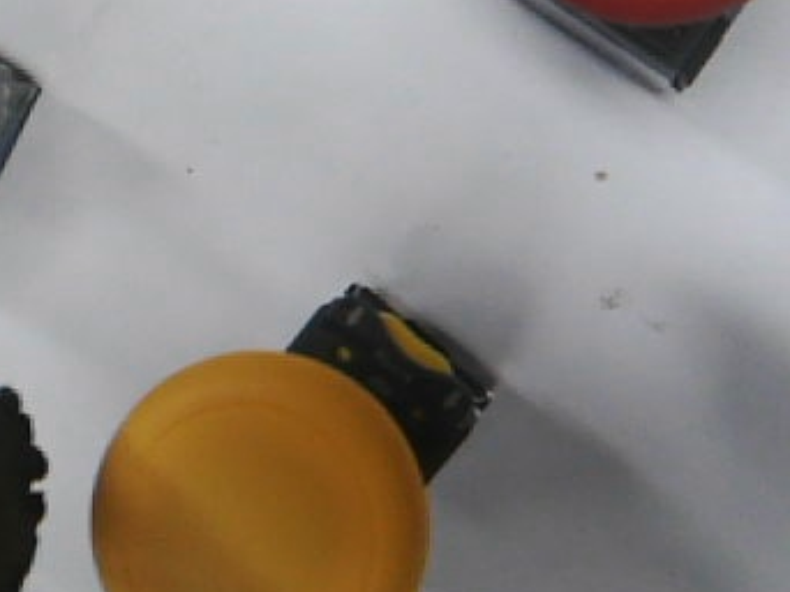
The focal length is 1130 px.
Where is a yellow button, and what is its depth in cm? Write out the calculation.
Pixel: (264, 507)
Edge pixels: (93, 524), (428, 524)
Size in pixels = 428 - 93 = 335 px
Real size ≈ 3.8 cm
Distance = focal length · real size / size in pixels = 1130 · 3.8 / 335 = 12.8 cm
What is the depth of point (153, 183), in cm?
20.4
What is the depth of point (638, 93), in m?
0.192
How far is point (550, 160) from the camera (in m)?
0.194
